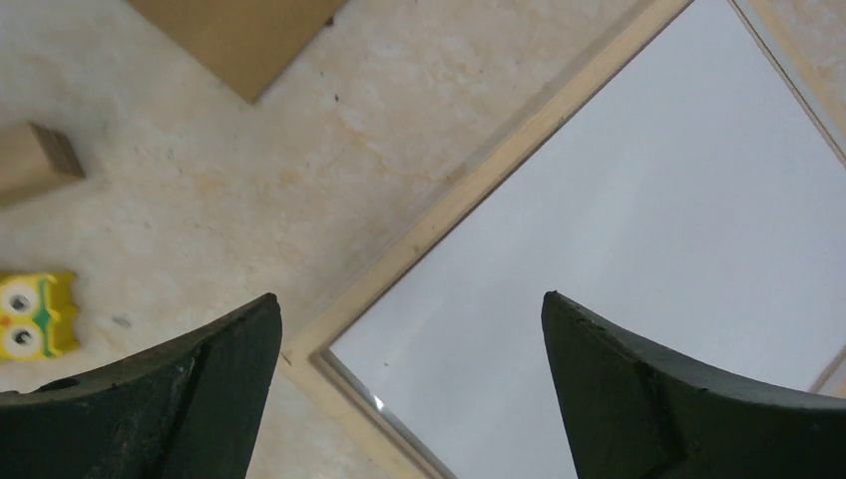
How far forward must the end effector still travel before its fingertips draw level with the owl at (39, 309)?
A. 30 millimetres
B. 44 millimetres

B

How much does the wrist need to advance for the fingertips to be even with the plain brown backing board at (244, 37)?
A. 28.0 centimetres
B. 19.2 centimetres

B

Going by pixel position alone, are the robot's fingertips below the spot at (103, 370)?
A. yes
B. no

B

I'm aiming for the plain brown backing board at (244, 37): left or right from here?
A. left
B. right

A

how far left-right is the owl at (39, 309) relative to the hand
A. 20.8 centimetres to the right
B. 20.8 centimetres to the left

B

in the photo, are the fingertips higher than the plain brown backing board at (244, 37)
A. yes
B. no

B

